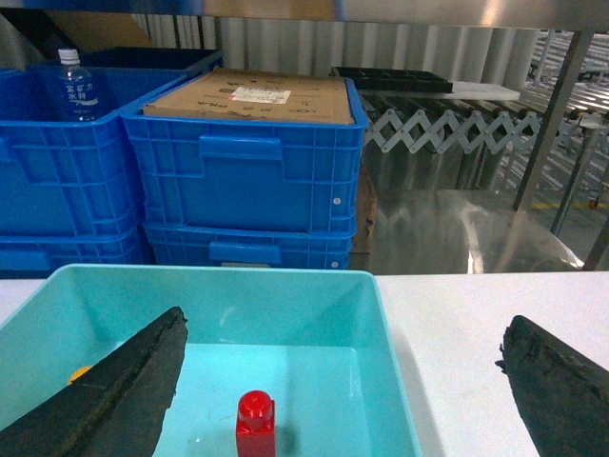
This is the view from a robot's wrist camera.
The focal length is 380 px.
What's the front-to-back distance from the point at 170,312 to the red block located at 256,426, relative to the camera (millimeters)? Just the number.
198
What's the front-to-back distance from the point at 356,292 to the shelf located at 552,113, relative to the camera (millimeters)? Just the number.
772
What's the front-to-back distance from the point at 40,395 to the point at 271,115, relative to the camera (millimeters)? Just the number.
215
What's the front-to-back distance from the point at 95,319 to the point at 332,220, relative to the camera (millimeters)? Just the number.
139
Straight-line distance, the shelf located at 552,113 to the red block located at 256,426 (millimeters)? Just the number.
1285
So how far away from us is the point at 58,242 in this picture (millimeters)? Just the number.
514
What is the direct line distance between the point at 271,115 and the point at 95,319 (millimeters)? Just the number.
350
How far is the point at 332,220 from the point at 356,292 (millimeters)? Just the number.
176
